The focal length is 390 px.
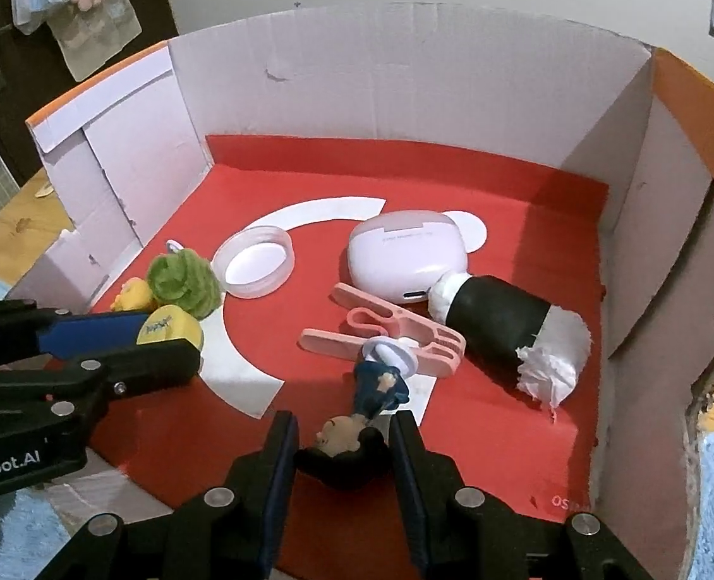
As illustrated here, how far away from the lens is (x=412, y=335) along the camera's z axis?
5.77 inches

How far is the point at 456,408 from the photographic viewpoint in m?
0.130

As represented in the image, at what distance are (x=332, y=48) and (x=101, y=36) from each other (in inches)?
49.35

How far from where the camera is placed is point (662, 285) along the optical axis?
108 millimetres

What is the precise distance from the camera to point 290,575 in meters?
0.094

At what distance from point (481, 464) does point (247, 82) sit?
0.231 metres

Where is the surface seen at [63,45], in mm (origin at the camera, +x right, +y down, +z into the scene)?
(-846, -759, 731)

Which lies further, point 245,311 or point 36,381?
point 245,311

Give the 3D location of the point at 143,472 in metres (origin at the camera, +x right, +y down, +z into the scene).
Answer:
(-0.082, 0.069, 0.121)

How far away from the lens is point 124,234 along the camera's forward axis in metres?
0.211

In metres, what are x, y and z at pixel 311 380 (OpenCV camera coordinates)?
(-0.018, 0.034, 0.147)

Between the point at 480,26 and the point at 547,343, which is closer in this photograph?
the point at 547,343

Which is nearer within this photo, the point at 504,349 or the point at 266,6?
the point at 504,349

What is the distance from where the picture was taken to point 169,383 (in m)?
0.133

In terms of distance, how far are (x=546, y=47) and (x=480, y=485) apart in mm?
181

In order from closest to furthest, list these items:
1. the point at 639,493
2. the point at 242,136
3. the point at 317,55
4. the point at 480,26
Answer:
1. the point at 639,493
2. the point at 480,26
3. the point at 317,55
4. the point at 242,136

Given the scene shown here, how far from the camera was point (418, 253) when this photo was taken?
0.153 m

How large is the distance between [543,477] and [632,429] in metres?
0.037

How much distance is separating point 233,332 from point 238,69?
158 millimetres

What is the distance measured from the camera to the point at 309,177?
0.237 metres

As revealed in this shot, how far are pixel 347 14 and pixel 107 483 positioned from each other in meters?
0.241

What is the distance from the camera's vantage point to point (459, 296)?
0.465 ft

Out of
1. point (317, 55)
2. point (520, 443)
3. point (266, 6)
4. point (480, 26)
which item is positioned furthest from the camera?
point (266, 6)
